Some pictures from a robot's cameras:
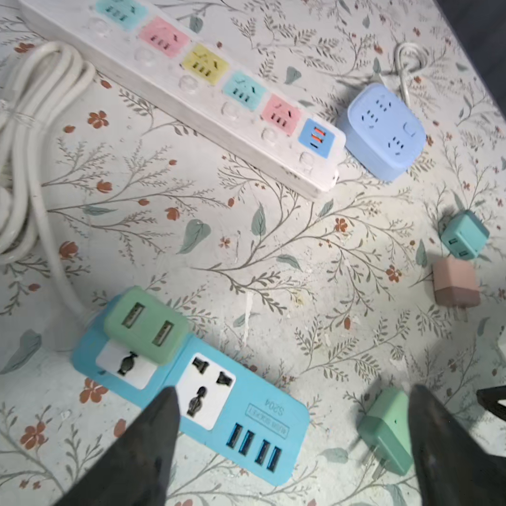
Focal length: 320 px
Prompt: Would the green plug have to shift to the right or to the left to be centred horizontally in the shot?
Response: Left.

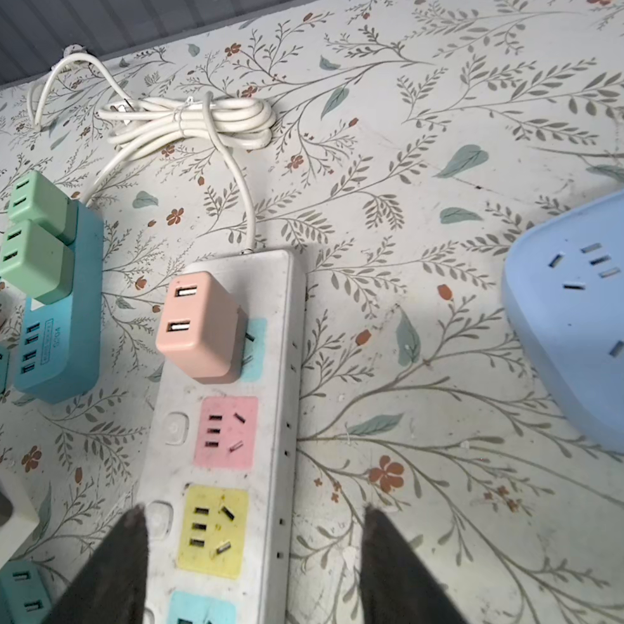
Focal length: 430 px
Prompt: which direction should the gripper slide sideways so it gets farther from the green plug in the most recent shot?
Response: Right.

